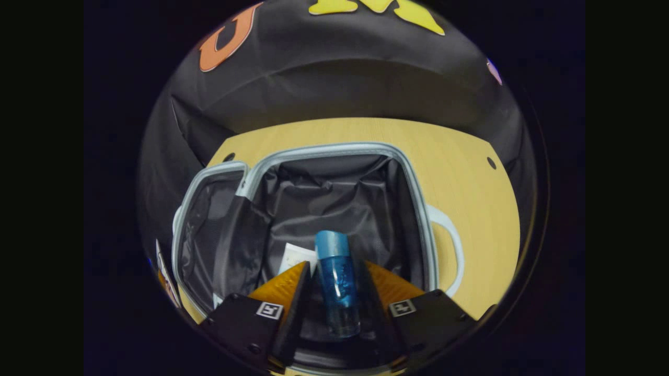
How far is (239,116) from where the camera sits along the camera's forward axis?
0.495 meters

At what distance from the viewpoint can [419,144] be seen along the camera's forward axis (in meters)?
0.377

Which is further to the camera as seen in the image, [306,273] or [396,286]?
[306,273]

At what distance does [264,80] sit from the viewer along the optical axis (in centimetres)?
36.4

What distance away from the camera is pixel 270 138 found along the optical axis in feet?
1.469

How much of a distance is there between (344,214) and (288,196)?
98 mm

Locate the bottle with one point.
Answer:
(337, 284)

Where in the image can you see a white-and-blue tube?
(298,258)

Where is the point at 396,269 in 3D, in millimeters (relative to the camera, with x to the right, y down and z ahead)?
(74, 110, 173)

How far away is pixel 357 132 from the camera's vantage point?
1.376 ft

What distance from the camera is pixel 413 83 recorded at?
1.075 feet

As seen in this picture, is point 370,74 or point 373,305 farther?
point 370,74

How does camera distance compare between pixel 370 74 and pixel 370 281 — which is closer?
pixel 370 281

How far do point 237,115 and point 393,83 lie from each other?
0.564 meters

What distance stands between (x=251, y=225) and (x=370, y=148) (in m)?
0.204

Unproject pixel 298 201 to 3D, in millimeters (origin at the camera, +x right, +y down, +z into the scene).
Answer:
(-61, 19, 255)

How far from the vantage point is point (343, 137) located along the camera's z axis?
1.343 feet

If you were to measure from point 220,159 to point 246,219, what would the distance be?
385 mm

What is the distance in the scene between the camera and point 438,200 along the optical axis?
0.898ft

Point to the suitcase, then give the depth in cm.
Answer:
(417, 188), 17.4 cm
